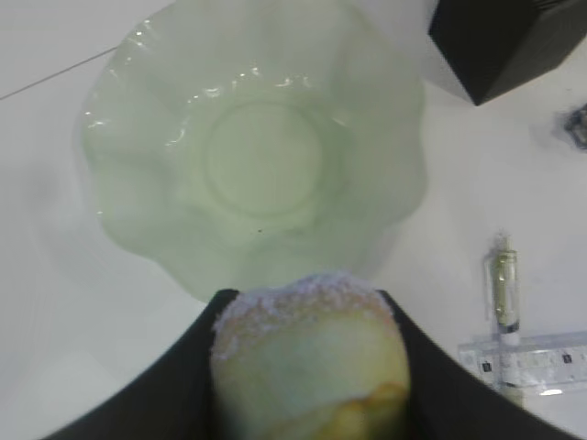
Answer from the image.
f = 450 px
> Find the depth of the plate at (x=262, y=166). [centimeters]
Around 33.1 centimeters.
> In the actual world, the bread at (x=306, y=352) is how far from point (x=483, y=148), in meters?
roughly 0.295 meters
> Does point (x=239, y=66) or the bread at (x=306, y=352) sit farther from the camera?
Point (x=239, y=66) is more distant.
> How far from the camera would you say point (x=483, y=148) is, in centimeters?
33.1 centimeters.
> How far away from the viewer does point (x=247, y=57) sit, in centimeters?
I'd say 33.5 centimeters.
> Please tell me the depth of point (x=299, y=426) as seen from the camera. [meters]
I'd estimate 0.072 meters.
